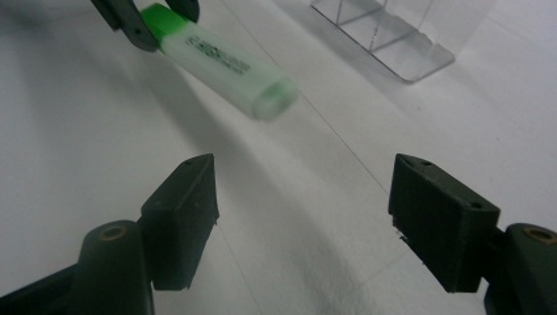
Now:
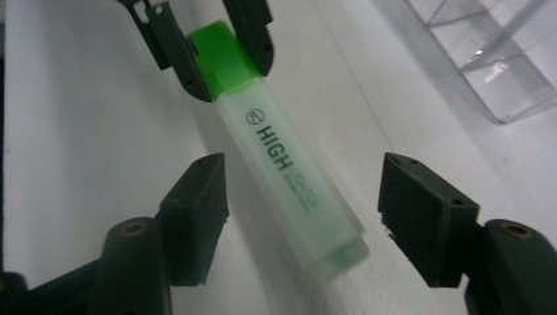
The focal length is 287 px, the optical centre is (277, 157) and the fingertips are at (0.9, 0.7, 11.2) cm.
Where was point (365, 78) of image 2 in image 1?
[293, 71]
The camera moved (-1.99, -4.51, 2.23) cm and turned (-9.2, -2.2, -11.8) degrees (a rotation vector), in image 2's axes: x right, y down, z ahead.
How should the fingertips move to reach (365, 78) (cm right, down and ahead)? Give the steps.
Same point in image 1: (293, 71)
Lens distortion: small
With the camera's turn undone = (293, 71) rotated by (9.2, 2.2, 11.8) degrees = (329, 24)
Shift in y = 24 - 78 = -54 px
Pixels from centre = 24 - 157 = -133 px
Depth = (focal length × move down - pixels from centre × move ahead) / shift = (287 × (-4.51) - (-133) × 2.23) / (-54) = (-1294.37 - (-296.59)) / (-54) = -997.78 / (-54) = 18.5 cm
Right of the camera = (x - centre x) × depth / focal length = (365 - 277) × 18.5 / 287 = 5.7 cm
Down from the camera = (y - centre y) × depth / focal length = (78 - 157) × 18.5 / 287 = -5.1 cm
From the fingertips = (right, down, depth) - fingertips = (5.7, -5.1, 18.5) - (0.9, 0.7, 11.2) = (4.8, -5.8, 7.3) cm
Would closing now pinch that exact spot? no
